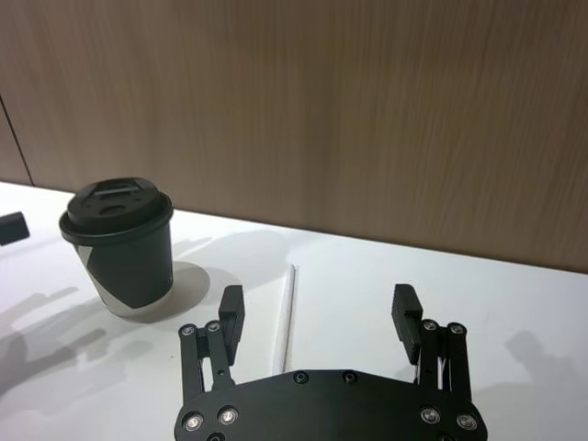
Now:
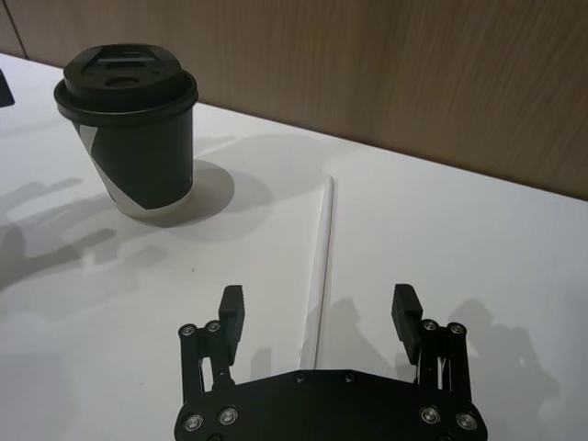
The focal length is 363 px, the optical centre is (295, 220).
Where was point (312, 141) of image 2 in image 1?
[278, 234]
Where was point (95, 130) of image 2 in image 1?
[90, 248]
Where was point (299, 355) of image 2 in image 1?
hidden
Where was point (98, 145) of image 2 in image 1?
[93, 260]
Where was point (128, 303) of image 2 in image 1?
[116, 393]
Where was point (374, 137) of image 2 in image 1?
[329, 226]
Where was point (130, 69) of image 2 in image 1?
[119, 198]
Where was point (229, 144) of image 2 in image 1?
[205, 245]
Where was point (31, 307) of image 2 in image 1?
[30, 405]
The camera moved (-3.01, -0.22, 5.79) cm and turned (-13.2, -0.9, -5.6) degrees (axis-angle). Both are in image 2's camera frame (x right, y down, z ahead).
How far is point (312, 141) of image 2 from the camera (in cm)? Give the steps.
In image 1: (278, 234)
Lens distortion: small
Corrected for the turn = (278, 234) rotated by (13.2, 0.9, 5.6) degrees = (286, 148)
Disparity in x = 286 - 312 = -26 px
Pixels from centre = 286 - 295 = -9 px
Depth = (focal length * move right - pixels from centre * move ahead) / disparity = (363 * (-3.01) - (-9) * 5.79) / (-26) = (-1092.63 - (-52.11)) / (-26) = -1040.52 / (-26) = 40.0 cm
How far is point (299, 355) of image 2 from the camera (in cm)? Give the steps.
In image 1: hidden, so can't triangulate
Depth by eye ~ 21.5 cm
